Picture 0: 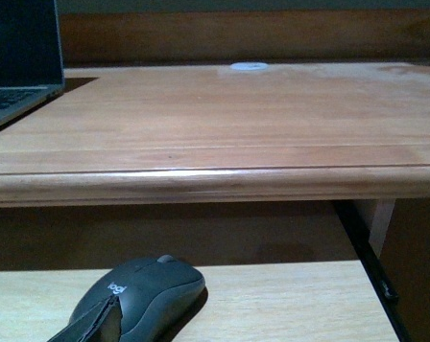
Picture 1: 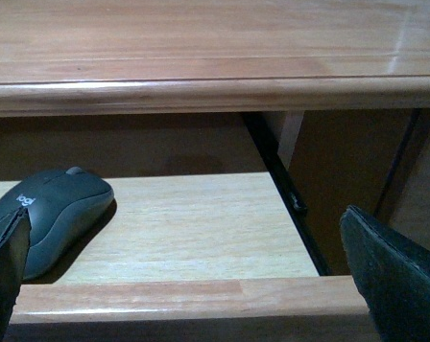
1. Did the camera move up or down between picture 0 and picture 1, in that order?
down
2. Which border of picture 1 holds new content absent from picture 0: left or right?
right
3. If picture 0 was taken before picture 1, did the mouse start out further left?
no
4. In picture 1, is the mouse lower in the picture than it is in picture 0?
no
